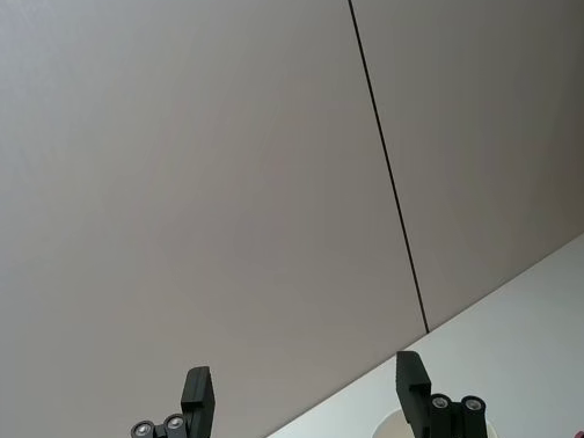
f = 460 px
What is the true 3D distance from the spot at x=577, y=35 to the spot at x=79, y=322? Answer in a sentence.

As the crow flies, the spot at x=577, y=35 to the spot at x=79, y=322 is 81.0 centimetres.

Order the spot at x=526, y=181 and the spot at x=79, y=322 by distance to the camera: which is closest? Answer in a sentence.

Looking at the spot at x=526, y=181 and the spot at x=79, y=322, what sits nearer the lens is the spot at x=79, y=322.

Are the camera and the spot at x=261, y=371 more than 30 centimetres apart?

Yes

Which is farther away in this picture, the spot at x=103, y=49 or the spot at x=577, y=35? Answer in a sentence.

Of the spot at x=103, y=49 and the spot at x=577, y=35, the one with the larger depth is the spot at x=577, y=35.

